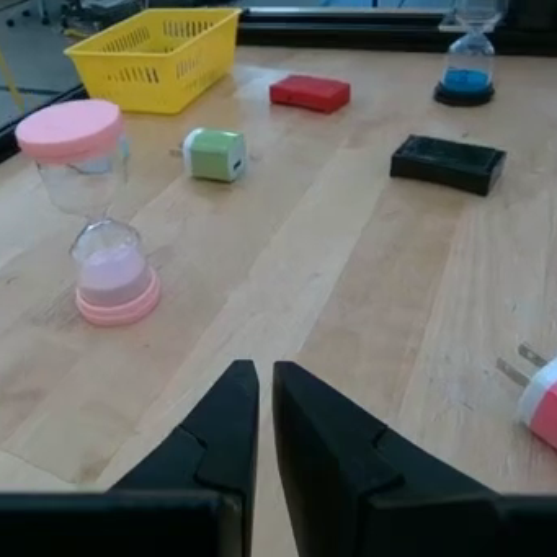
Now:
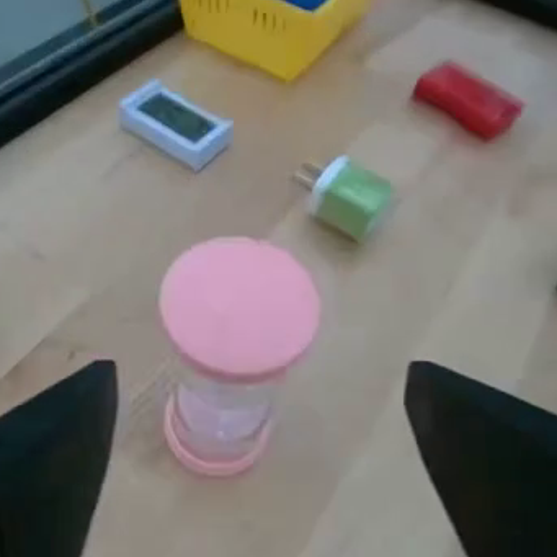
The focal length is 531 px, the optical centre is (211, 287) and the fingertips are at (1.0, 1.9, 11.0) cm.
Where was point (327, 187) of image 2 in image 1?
[190, 146]
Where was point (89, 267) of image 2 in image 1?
[21, 237]
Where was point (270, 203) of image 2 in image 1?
[161, 179]
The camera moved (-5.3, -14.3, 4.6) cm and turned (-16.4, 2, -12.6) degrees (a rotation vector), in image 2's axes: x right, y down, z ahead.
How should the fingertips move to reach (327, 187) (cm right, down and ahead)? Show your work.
Same point in image 1: (190, 146)
Lens distortion: small
With the camera's turn undone = (190, 146) rotated by (16.4, -2, 12.6) degrees = (221, -38)
Disparity in y = -38 - 187 = -225 px
Pixels from centre = -38 - 287 = -325 px
Depth = (focal length · move down - pixels from centre · move ahead) / disparity = (531 · (-14.3) - (-325) · 4.6) / (-225) = (-7593.3 - (-1495)) / (-225) = -6098.3 / (-225) = 27.1 cm
Right of the camera = (x - centre x) · depth / focal length = (327 - 211) · 27.1 / 531 = 5.9 cm
Down from the camera = (y - centre y) · depth / focal length = (187 - 287) · 27.1 / 531 = -5.1 cm
Offset = (right, down, depth) - fingertips = (5.9, -5.1, 27.1) - (1.0, 1.9, 11.0) = (4.9, -7.0, 16.1) cm
Between the fingers? no
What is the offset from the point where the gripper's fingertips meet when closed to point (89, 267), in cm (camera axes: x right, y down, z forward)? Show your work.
Same point in image 1: (21, 237)
Lens distortion: small
With the camera's turn undone = (21, 237) rotated by (16.4, -2, 12.6) degrees = (18, 26)
Disparity in y = 26 - 267 = -241 px
Pixels from centre = 26 - 287 = -261 px
Depth = (focal length · move down - pixels from centre · move ahead) / disparity = (531 · (-14.3) - (-261) · 4.6) / (-241) = (-7593.3 - (-1200.6)) / (-241) = -6392.7 / (-241) = 26.5 cm
Right of the camera = (x - centre x) · depth / focal length = (89 - 211) · 26.5 / 531 = -6.1 cm
Down from the camera = (y - centre y) · depth / focal length = (267 - 287) · 26.5 / 531 = -1.0 cm
Offset = (right, down, depth) - fingertips = (-6.1, -1.0, 26.5) - (1.0, 1.9, 11.0) = (-7.1, -2.9, 15.5) cm
Between the fingers? no
